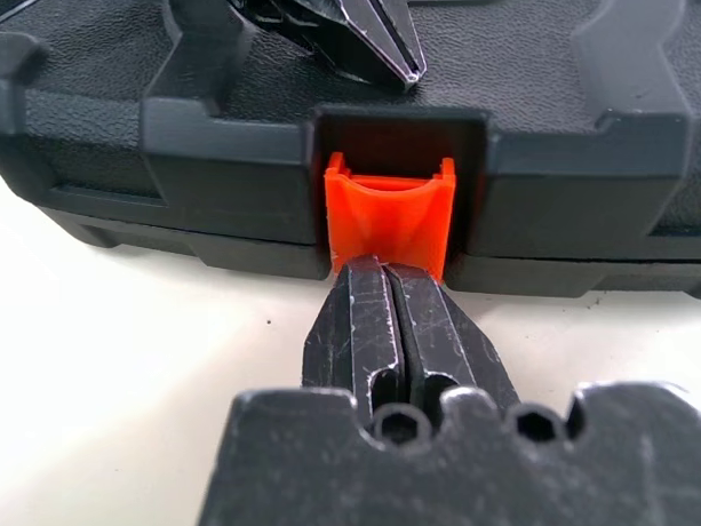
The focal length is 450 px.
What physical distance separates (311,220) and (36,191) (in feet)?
0.247

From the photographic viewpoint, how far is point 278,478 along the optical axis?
1.69 inches

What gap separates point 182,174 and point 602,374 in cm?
11.6

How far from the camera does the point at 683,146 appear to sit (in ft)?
0.266

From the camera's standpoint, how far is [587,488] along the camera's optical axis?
0.042 meters

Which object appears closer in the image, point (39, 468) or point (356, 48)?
point (356, 48)

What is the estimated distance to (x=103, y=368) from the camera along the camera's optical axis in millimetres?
132

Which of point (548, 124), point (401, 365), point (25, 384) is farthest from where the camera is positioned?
point (25, 384)

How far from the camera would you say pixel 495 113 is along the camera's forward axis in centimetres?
8.7

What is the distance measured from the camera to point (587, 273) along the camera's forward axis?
4.39 inches

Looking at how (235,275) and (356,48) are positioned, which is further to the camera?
(235,275)

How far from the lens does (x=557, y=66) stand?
93mm

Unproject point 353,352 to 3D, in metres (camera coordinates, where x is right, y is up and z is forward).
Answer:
(0.001, -0.013, 0.064)

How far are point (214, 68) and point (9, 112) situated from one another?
4.8 centimetres

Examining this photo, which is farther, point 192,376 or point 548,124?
point 192,376

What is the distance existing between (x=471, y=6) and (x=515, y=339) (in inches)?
3.40

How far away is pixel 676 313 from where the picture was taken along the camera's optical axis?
0.415ft

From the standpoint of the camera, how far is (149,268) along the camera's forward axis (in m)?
0.150

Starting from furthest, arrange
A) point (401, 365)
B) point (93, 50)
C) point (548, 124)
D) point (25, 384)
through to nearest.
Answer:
point (25, 384) → point (93, 50) → point (548, 124) → point (401, 365)

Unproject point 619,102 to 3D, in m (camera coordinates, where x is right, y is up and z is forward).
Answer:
(0.051, 0.031, 0.085)

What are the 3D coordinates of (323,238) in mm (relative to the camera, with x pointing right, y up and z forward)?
(-7, 6, 112)

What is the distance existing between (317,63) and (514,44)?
0.044m

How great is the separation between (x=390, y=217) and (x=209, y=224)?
4.7cm
